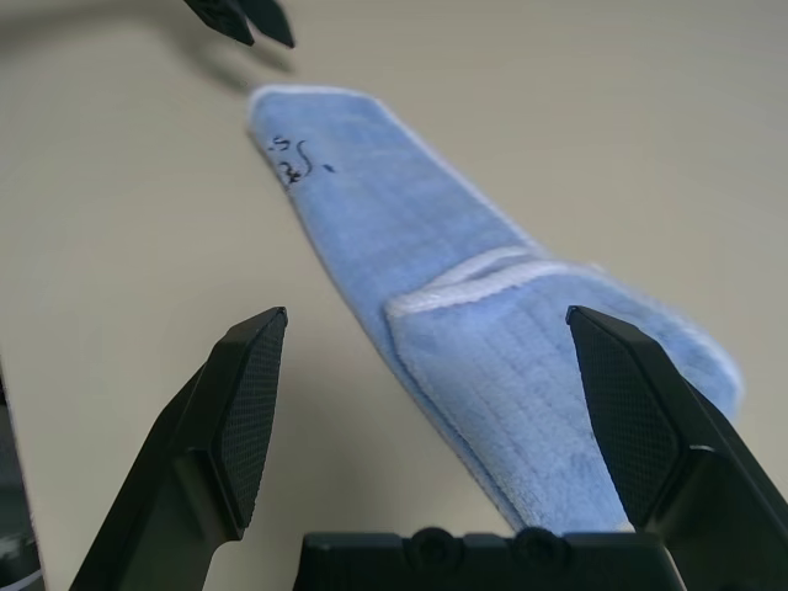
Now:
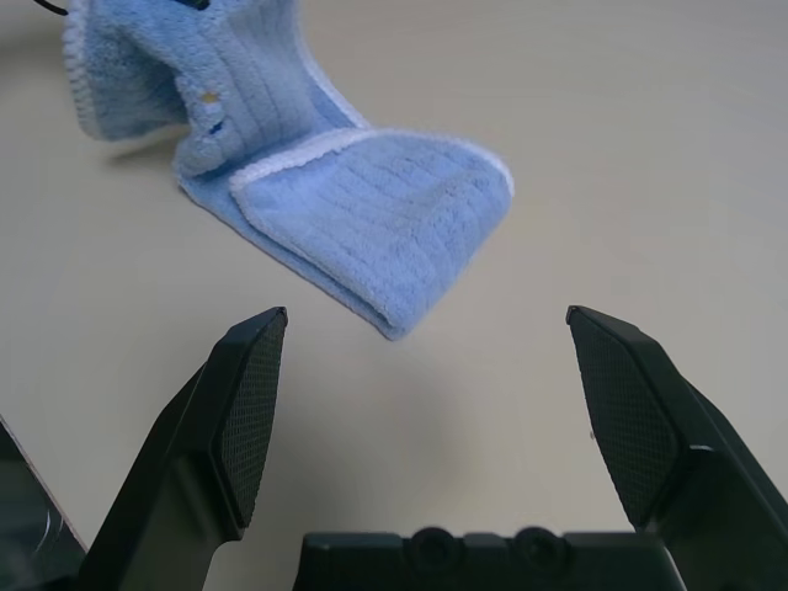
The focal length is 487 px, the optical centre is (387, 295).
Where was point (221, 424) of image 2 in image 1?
on the gripper
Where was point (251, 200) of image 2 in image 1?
[407, 330]
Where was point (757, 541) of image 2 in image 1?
on the gripper
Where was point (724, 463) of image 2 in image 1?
on the gripper
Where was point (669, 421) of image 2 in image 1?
on the gripper
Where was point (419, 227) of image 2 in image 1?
hidden
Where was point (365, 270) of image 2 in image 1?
[534, 479]
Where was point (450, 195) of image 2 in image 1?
hidden
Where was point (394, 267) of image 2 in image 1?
[573, 487]
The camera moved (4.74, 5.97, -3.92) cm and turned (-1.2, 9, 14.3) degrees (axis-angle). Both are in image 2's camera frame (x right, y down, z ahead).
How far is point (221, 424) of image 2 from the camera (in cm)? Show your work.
Same point in image 1: it moves with the camera, so can't triangulate
Depth ≈ 8.2 cm
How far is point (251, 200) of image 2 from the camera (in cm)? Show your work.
Same point in image 1: (407, 330)
Lens distortion: small
Without the rotation = (407, 330) rotated by (1.2, -9, -14.3) degrees = (338, 323)
Parallax in y = 323 - 200 = 123 px
Pixels from centre = 323 - 295 = 28 px
Depth = (focal length * move down - pixels from centre * move ahead) / parallax = (487 * 5.97 - 28 * (-3.92)) / 123 = (2907.39 - (-109.76)) / 123 = 3017.15 / 123 = 24.5 cm
